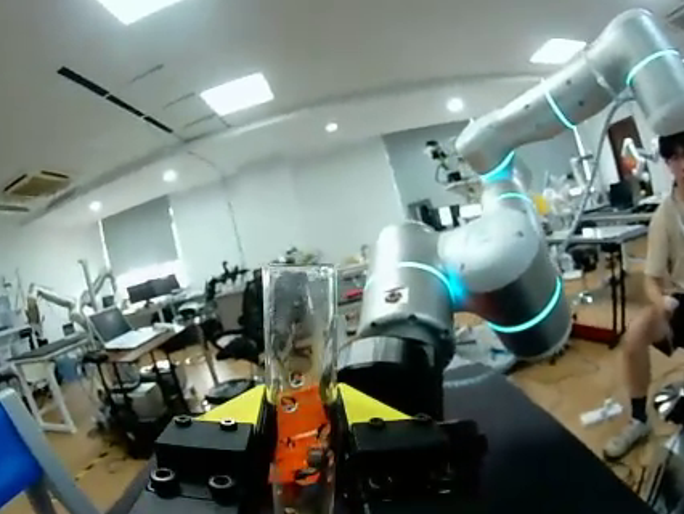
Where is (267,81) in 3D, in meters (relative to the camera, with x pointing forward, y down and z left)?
(2.793, -1.626, 0.645)

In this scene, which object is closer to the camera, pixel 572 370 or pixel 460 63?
pixel 572 370

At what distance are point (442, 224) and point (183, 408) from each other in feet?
14.681

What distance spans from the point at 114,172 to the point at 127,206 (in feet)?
4.745

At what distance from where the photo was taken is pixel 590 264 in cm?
287.8

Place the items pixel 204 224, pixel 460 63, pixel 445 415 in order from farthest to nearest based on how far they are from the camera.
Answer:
pixel 204 224
pixel 460 63
pixel 445 415

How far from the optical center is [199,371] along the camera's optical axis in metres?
3.258

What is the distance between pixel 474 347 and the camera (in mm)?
2233

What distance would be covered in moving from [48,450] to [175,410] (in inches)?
99.61

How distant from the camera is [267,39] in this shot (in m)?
2.119

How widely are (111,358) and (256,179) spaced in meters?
3.921

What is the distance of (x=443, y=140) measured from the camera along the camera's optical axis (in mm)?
5283

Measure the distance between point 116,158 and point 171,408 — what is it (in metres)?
2.856

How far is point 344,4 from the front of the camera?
75.12 inches

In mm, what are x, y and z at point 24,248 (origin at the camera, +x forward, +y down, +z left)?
(3383, -151, 4593)

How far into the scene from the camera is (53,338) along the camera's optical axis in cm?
355.9

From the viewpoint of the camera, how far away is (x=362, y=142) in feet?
16.848

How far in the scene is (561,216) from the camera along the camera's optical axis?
352.2 cm

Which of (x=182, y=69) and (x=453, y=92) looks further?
(x=453, y=92)

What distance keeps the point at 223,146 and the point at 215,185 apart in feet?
3.733

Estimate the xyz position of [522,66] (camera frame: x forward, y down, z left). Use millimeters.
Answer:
(3418, -2388, -2379)

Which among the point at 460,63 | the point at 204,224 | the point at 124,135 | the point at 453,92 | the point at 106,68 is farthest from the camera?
the point at 204,224

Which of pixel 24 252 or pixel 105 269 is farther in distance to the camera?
pixel 24 252
